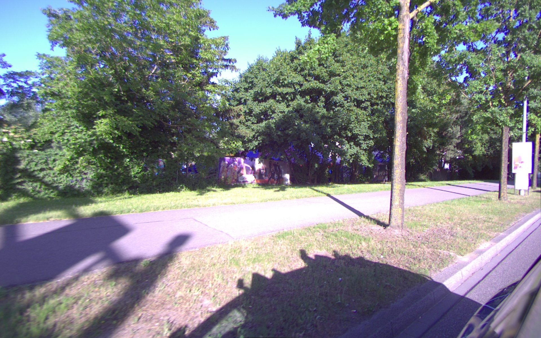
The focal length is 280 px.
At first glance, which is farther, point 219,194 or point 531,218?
point 219,194

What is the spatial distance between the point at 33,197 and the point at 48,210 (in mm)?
5455

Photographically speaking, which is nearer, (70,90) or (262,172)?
(70,90)

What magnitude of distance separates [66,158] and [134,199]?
4262mm

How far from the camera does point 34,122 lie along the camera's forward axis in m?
13.3

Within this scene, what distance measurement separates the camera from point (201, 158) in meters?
16.2

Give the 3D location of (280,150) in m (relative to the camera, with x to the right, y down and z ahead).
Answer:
(0.93, -1.01, 19.12)

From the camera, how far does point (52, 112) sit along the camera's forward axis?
1126 cm

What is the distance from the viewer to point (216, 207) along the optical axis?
7.70 metres

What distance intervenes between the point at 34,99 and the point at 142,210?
13.0 metres

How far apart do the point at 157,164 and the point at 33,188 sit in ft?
15.9

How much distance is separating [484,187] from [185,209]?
65.6ft

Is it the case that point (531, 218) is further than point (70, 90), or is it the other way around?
point (70, 90)

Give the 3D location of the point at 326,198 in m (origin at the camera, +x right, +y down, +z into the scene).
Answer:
(2.19, 1.16, 10.24)

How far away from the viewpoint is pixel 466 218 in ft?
23.9

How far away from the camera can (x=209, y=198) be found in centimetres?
946

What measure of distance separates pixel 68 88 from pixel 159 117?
15.9 feet

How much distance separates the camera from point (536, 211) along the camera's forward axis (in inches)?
355

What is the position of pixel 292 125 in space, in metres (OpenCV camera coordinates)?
(1.69, -2.52, 18.13)

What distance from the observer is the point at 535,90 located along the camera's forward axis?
10.8 m

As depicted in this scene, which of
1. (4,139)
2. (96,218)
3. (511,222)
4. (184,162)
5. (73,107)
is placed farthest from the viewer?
(184,162)

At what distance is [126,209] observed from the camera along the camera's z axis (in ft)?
22.2

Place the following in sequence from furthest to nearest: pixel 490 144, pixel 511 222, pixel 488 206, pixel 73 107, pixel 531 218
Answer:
pixel 490 144 > pixel 73 107 > pixel 488 206 > pixel 531 218 > pixel 511 222
